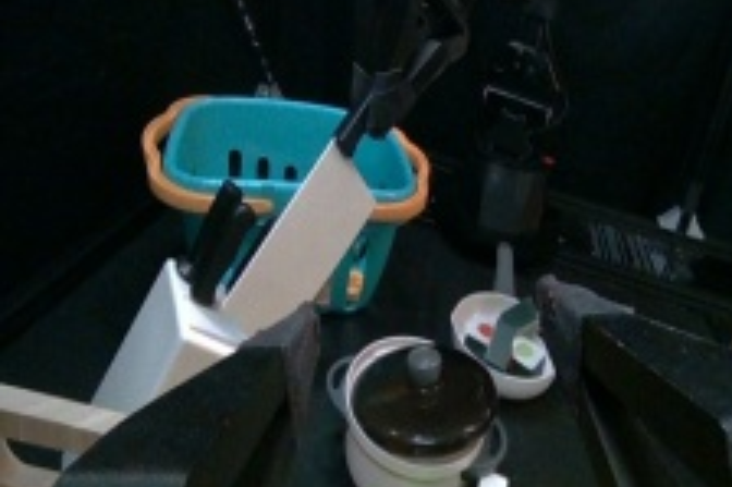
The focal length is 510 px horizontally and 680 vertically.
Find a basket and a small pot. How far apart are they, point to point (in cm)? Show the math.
Basket: at (269, 148), depth ≈ 51.9 cm
Small pot: at (423, 423), depth ≈ 32.3 cm
Difference in the image plane ≈ 21.8 cm
Depth difference = 51.9 - 32.3 = 19.6 cm
Straight-line distance = √(difference in the image plane² + depth difference²) = √(21.8² + 19.6²) = 29.3 cm
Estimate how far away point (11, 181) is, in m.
0.40
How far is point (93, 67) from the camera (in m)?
0.46
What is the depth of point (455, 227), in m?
0.60
